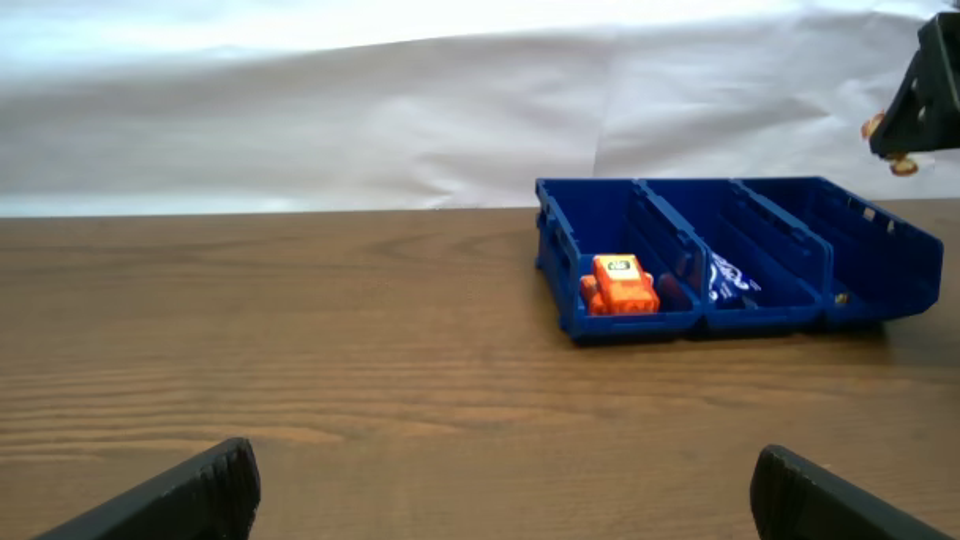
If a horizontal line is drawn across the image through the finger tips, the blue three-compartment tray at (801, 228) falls above it.
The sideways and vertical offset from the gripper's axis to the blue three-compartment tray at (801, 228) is 22.4 cm right and 6.6 cm down.
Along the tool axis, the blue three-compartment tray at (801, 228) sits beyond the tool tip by 32.8 cm.
